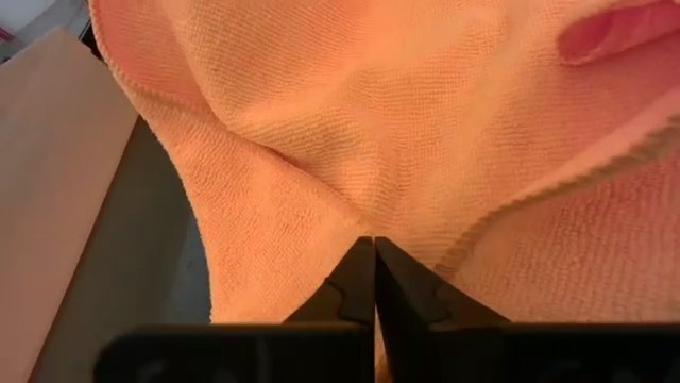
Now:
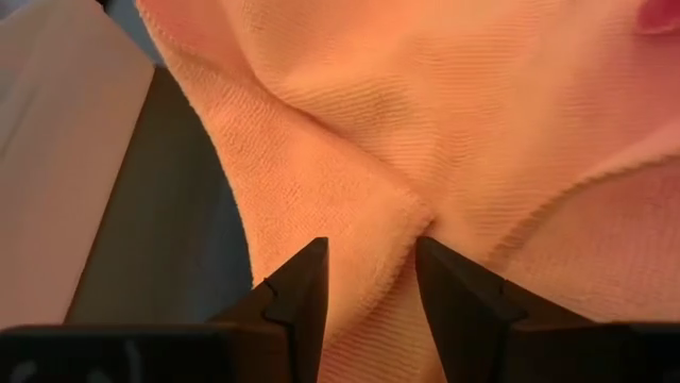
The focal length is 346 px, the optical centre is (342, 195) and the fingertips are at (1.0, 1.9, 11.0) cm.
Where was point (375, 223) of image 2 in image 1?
[325, 250]
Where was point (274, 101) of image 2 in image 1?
[235, 135]
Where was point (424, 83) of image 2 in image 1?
[372, 115]
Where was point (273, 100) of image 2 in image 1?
[233, 134]
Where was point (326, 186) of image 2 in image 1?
[282, 214]
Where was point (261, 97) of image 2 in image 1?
[224, 131]
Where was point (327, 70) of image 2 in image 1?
[282, 106]
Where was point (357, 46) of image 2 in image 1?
[309, 82]
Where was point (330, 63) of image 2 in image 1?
[285, 99]
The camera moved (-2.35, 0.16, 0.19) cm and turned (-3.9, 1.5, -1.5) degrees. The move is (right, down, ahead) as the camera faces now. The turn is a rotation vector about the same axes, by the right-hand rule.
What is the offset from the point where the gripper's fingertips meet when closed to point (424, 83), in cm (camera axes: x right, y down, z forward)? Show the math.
In image 1: (372, 115)
Lens distortion: small
Corrected for the turn = (372, 115) rotated by (3.9, -1.5, 1.5) degrees = (366, 91)
Disparity in x = 366 - 424 = -58 px
Pixels from centre = 366 - 342 = 24 px
Depth = (focal length · move right - pixels from centre · move ahead) / disparity = (346 · (-2.35) - 24 · 0.19) / (-58) = (-813.1 - 4.56) / (-58) = -817.66 / (-58) = 14.1 cm
Right of the camera = (x - centre x) · depth / focal length = (424 - 342) · 14.1 / 346 = 3.3 cm
Down from the camera = (y - centre y) · depth / focal length = (83 - 195) · 14.1 / 346 = -4.6 cm
From the fingertips = (right, down, depth) - fingertips = (3.3, -4.6, 14.1) - (1.0, 1.9, 11.0) = (2.3, -6.5, 3.1) cm
Between the fingers? no
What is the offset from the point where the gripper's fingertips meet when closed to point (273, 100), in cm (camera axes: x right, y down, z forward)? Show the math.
In image 1: (233, 134)
Lens distortion: small
Corrected for the turn = (233, 134) rotated by (3.9, -1.5, 1.5) degrees = (223, 106)
Disparity in x = 223 - 273 = -50 px
Pixels from centre = 223 - 342 = -119 px
Depth = (focal length · move right - pixels from centre · move ahead) / disparity = (346 · (-2.35) - (-119) · 0.19) / (-50) = (-813.1 - (-22.61)) / (-50) = -790.49 / (-50) = 15.8 cm
Right of the camera = (x - centre x) · depth / focal length = (273 - 342) · 15.8 / 346 = -3.2 cm
Down from the camera = (y - centre y) · depth / focal length = (100 - 195) · 15.8 / 346 = -4.3 cm
From the fingertips = (right, down, depth) - fingertips = (-3.2, -4.3, 15.8) - (1.0, 1.9, 11.0) = (-4.2, -6.2, 4.8) cm
Between the fingers? no
